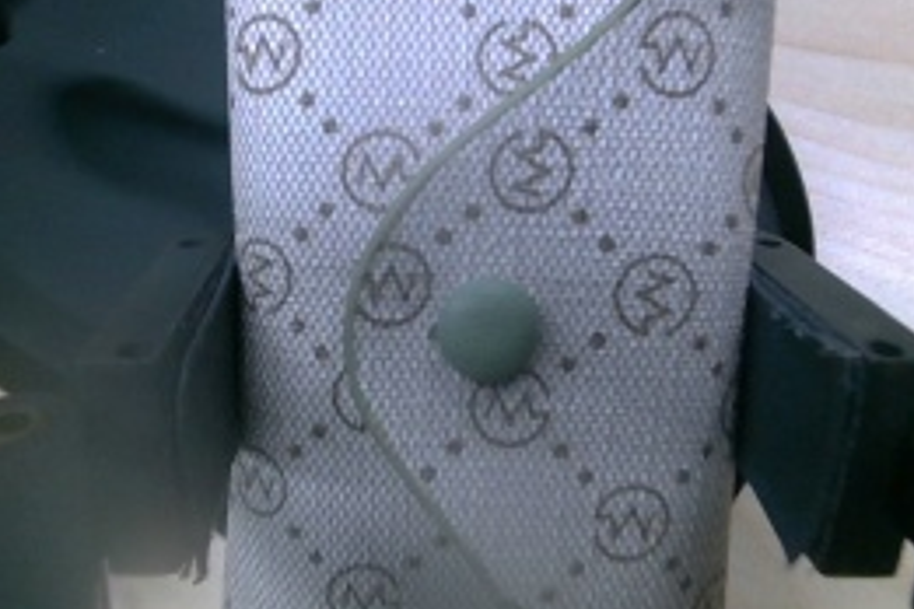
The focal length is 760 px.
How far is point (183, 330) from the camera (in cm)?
7.2
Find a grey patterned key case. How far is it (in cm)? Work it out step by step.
Location: (499, 99)
Opposite edges: (241, 271), (745, 274)
Size in the image = sqrt((745 - 241)**2 + (274 - 271)**2) = 504 px
Actual size ~ 5.2 cm
Distance = focal length * actual size / size in the image = 760 * 5.2 / 504 = 7.8 cm
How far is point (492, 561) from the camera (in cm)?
8.0
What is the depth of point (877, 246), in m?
0.17
